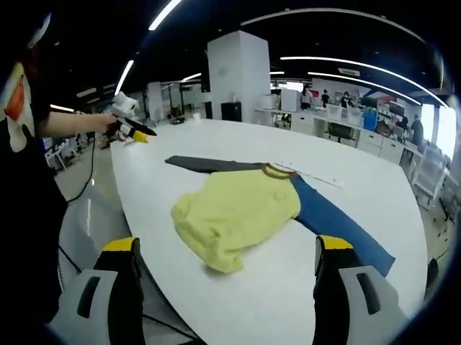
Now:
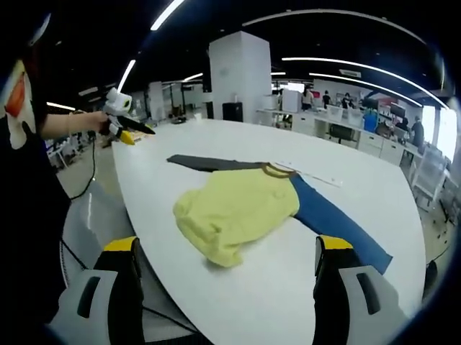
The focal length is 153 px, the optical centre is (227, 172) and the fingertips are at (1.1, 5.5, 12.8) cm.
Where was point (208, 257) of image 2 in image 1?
[207, 263]
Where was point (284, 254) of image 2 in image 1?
[286, 257]
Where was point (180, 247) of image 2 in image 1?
[178, 252]
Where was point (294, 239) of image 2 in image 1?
[296, 243]
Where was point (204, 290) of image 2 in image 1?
[204, 296]
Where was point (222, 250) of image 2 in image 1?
[222, 256]
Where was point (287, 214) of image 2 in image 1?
[288, 216]
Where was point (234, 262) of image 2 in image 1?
[234, 268]
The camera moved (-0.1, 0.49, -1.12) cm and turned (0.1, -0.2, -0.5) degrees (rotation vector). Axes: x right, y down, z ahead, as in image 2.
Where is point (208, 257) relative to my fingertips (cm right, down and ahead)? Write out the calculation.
Same point in image 1: (207, 263)
Lens distortion: too large to triangulate
Depth by eye ≈ 24.6 cm
Right of the camera ≈ -3.4 cm
Down from the camera ≈ 15.5 cm
Offset = (right, down, depth) - fingertips = (-3.4, 15.5, 24.6) - (1.1, 5.5, 12.8) = (-4.5, 10.0, 11.8) cm
Between the fingers? no
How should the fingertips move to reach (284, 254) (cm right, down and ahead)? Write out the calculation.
Same point in image 1: (286, 257)
Lens distortion: too large to triangulate
Depth by eye ≈ 26.2 cm
Right of the camera ≈ 11.6 cm
Down from the camera ≈ 16.5 cm
Offset = (right, down, depth) - fingertips = (11.6, 16.5, 26.2) - (1.1, 5.5, 12.8) = (10.5, 11.0, 13.4) cm
Between the fingers? no
